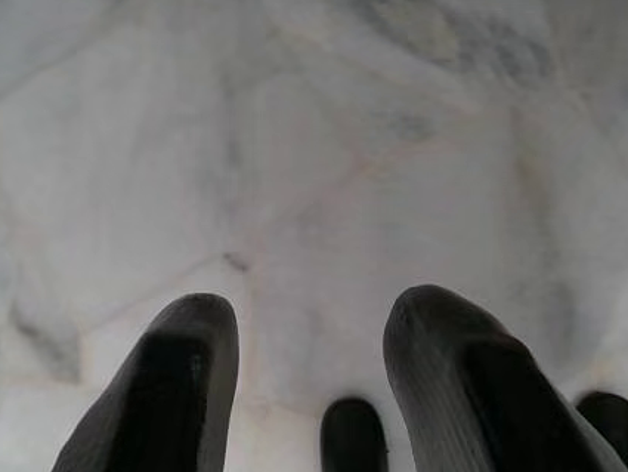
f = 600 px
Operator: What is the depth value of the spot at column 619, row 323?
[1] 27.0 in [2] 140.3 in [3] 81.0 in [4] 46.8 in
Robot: 1
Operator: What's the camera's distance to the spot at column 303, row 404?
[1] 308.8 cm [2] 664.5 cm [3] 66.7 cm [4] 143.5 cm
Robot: 3
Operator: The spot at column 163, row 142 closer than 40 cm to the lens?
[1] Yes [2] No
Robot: 2
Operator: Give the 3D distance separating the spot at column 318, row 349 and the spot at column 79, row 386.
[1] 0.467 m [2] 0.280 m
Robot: 2
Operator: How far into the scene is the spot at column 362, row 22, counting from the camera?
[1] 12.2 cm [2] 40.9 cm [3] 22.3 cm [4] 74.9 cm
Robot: 4
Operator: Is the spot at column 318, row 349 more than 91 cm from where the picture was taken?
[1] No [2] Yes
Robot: 1
